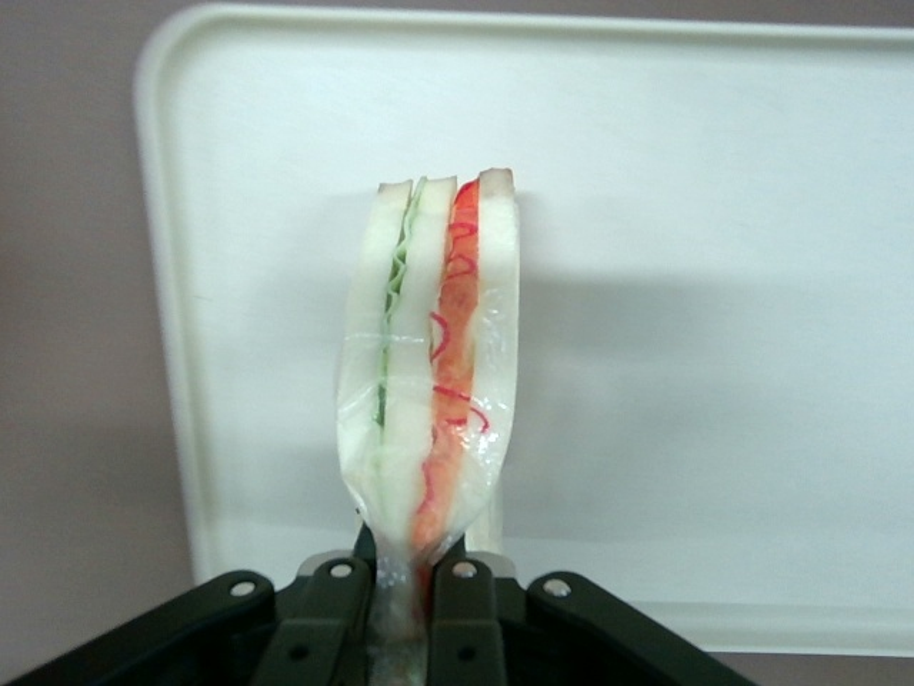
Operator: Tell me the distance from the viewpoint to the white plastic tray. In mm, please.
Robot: 238 millimetres
